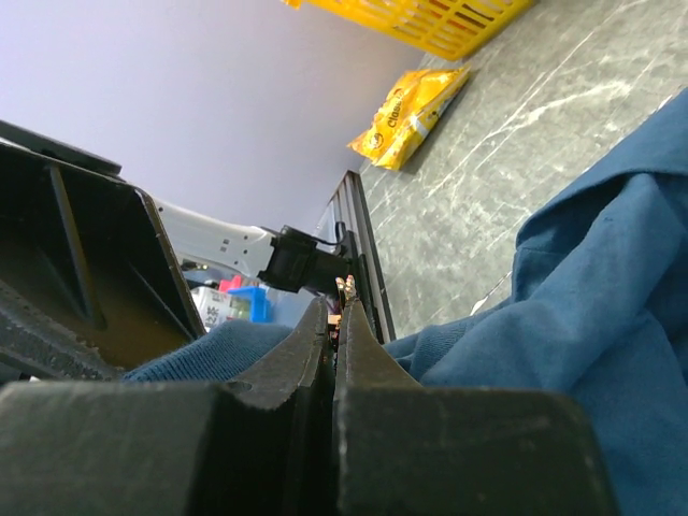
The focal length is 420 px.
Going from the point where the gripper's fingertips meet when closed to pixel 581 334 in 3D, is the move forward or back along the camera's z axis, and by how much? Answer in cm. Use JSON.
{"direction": "forward", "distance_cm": 2.2}

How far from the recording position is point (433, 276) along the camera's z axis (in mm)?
445

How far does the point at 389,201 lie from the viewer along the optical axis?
0.627 metres

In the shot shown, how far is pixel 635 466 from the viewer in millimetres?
172

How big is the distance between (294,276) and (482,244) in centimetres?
28.9

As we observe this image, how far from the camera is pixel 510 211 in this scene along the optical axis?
0.370 metres

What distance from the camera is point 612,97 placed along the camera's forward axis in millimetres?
308

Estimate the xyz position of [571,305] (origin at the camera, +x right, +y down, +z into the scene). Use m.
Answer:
(0.094, 0.022, 0.181)

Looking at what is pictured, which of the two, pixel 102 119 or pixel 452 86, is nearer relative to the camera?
pixel 452 86

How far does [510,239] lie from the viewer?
35.7 cm

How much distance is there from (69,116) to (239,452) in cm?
90.8

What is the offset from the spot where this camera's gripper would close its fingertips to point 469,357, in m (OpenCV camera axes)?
(0.053, 0.023, 0.022)

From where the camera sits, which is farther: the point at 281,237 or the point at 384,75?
the point at 384,75

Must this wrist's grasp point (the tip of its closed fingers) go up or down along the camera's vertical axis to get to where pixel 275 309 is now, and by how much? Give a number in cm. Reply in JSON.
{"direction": "down", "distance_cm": 10.9}

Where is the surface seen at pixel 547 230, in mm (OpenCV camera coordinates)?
(115, -15, 247)

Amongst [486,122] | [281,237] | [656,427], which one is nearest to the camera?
[656,427]

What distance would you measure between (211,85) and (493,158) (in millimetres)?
542

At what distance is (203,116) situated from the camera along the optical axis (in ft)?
2.530

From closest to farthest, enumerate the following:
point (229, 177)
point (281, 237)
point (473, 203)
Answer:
point (473, 203) → point (281, 237) → point (229, 177)

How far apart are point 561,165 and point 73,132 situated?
822 mm

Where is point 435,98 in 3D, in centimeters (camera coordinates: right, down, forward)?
(10.5, -19.7, 52.8)

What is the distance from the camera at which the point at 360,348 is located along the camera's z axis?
0.095 meters

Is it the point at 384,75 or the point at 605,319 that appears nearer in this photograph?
the point at 605,319

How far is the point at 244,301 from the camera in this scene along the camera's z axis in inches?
39.92

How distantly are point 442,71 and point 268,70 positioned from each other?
0.331 metres

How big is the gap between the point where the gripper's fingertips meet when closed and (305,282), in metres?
0.466

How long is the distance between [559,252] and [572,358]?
3.69 inches
